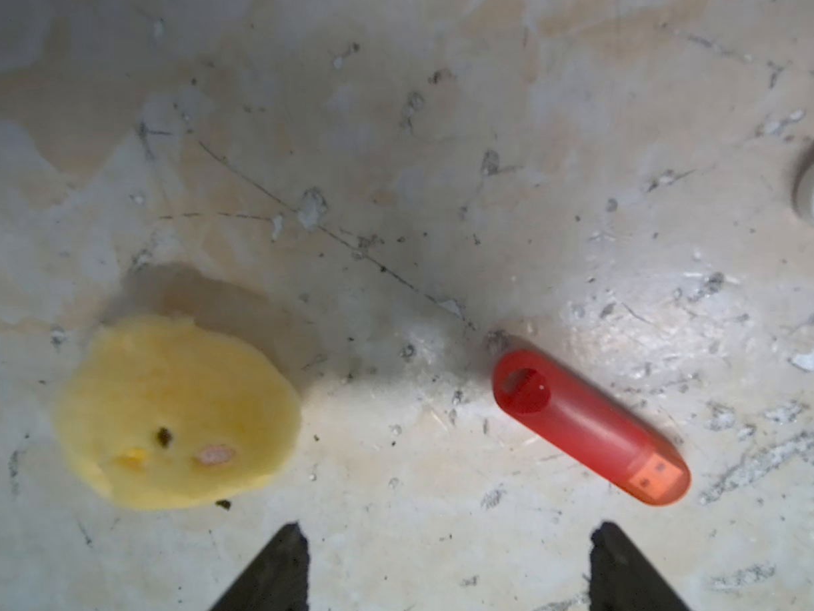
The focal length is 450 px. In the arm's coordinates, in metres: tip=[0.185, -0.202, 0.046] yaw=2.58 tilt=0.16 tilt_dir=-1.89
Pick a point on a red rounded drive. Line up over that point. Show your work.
Red rounded drive: at (545, 395)
Spot straight below the gripper: (470, 429)
Gap right in the picture: about 0.020 m
Gap up in the picture: about 0.015 m
Picture right, in the arm's axes = (cos(yaw), sin(yaw)) = (cos(2.58), sin(2.58)) = (-0.846, 0.533)
Picture up, in the arm's axes = (-sin(yaw), cos(yaw)) = (-0.533, -0.846)
Move = gap right * picture right + gap up * picture up = 0.020 * (-0.846, 0.533) + 0.015 * (-0.533, -0.846) = (-0.025, -0.002) m
New position = tip + move = (0.185, -0.202) + (-0.025, -0.002) = (0.160, -0.204) m
Distance to move = sqrt((-0.025)^2 + (-0.002)^2) = 0.025 m
Lined up before the move (within 0.02 m)? 0.025 >= 0.02, so no
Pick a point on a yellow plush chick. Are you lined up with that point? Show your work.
Yellow plush chick: at (177, 420)
Spot straight below the gripper: (470, 429)
Gap right in the picture: about -0.067 m
Gap up in the picture: about 0.020 m
Picture right, in the arm's axes = (cos(yaw), sin(yaw)) = (cos(2.58), sin(2.58)) = (-0.846, 0.533)
Picture up, in the arm's axes = (-sin(yaw), cos(yaw)) = (-0.533, -0.846)
Move = gap right * picture right + gap up * picture up = -0.067 * (-0.846, 0.533) + 0.020 * (-0.533, -0.846) = (0.046, -0.053) m
New position = tip + move = (0.185, -0.202) + (0.046, -0.053) = (0.231, -0.255) m
Distance to move = sqrt(0.046^2 + (-0.053)^2) = 0.070 m
Lined up (within 0.02 m)? 0.070 >= 0.02, so no
